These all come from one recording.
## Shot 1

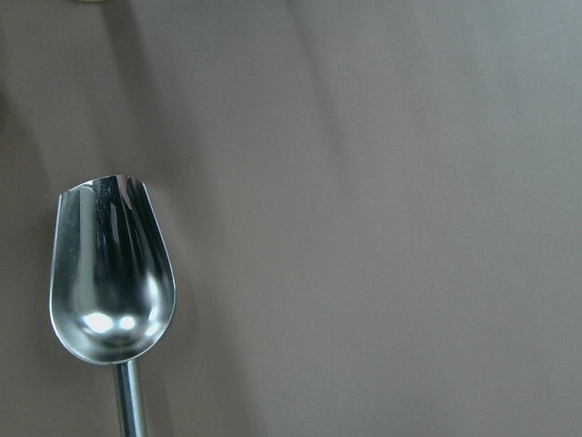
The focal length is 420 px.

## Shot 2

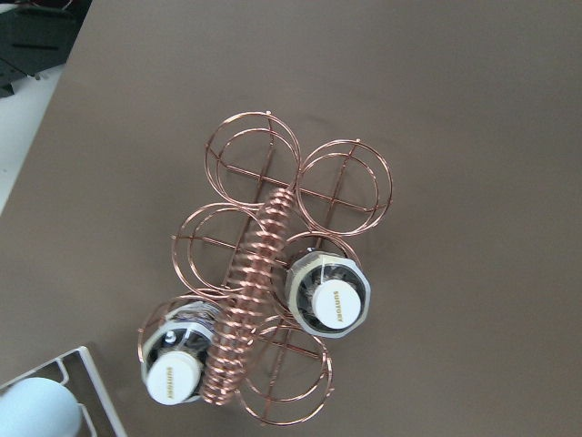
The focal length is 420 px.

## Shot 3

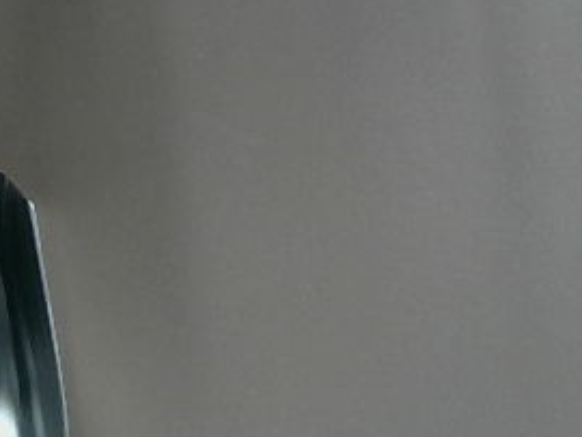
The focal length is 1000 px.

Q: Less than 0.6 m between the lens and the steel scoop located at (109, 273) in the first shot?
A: Yes
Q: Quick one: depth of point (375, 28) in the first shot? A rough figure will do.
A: Somewhere near 0.36 m.
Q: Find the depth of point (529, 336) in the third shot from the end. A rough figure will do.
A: Approximately 0.37 m.
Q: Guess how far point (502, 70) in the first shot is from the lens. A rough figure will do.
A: The depth is 0.36 m.
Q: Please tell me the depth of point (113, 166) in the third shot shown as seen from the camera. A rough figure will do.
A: Maybe 0.33 m.
